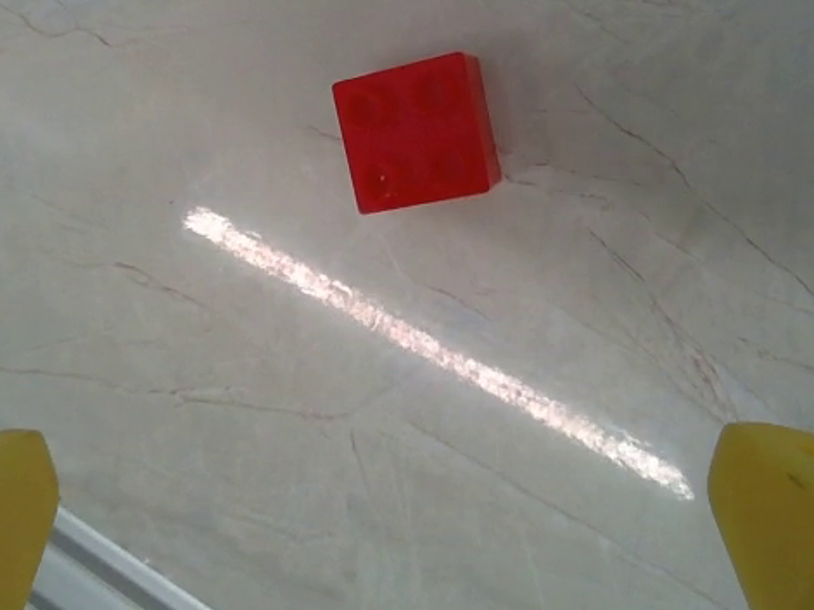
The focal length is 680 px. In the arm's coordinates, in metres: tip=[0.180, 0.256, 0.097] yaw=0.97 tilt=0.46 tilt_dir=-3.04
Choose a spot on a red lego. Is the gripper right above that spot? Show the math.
Red lego: at (417, 130)
Spot straight below the gripper: (480, 306)
Gap right in the picture ≈ -0.011 m
Gap up in the picture ≈ 0.045 m
Picture right, in the arm's axes = (cos(yaw), sin(yaw)) = (cos(0.97), sin(0.97)) = (0.565, 0.825)
Picture up, in the arm's axes = (-sin(yaw), cos(yaw)) = (-0.825, 0.565)
Move = gap right × picture right + gap up × picture up = -0.011 × (0.565, 0.825) + 0.045 × (-0.825, 0.565) = (-0.043, 0.016) m
New position = tip + move = (0.180, 0.256) + (-0.043, 0.016) = (0.137, 0.272) m
Distance to move = √((-0.043)² + 0.016²) = 0.046 m
Lined up (within 0.02 m)? 0.046 ≥ 0.02, so no
